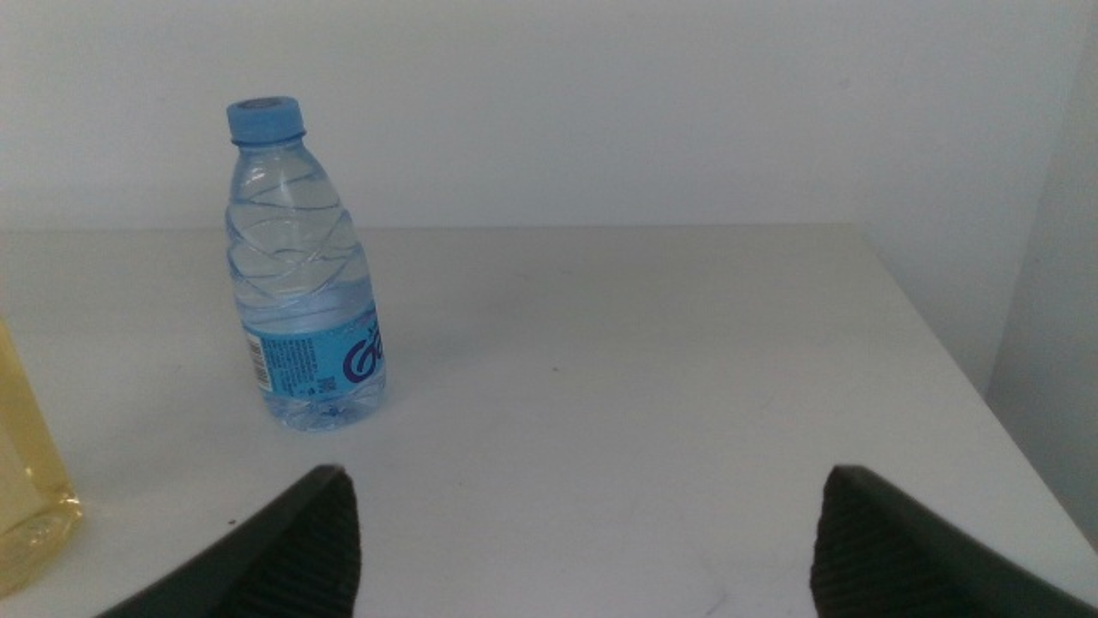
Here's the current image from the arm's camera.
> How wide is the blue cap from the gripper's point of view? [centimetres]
2.0
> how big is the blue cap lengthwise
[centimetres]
2.9
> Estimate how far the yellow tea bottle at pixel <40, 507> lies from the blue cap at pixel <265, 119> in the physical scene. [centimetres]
18.9
